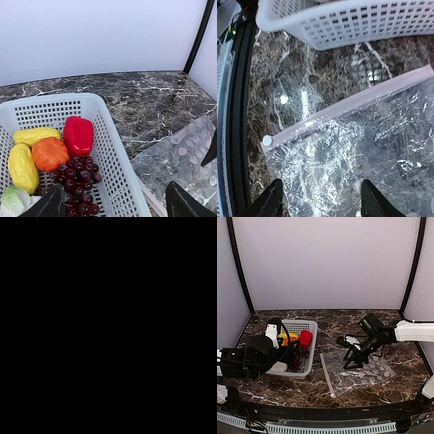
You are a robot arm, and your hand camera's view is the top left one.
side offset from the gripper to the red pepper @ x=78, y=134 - 2.9 in to the left
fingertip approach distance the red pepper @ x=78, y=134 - 8.3 in
